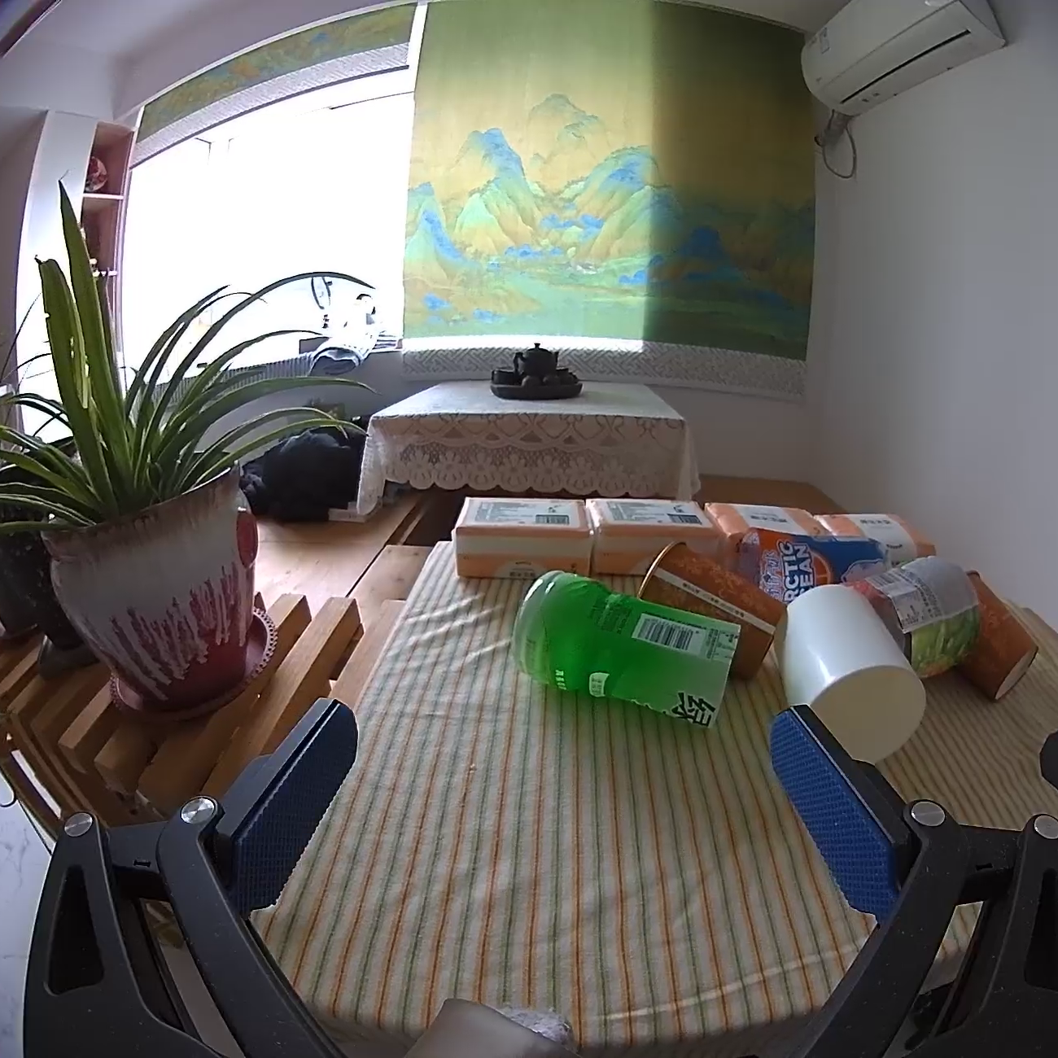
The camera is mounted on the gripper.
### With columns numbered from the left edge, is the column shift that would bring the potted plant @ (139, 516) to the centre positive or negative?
positive

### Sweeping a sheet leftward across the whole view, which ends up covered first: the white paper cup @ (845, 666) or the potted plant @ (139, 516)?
the white paper cup

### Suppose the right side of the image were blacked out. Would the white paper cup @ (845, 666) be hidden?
yes

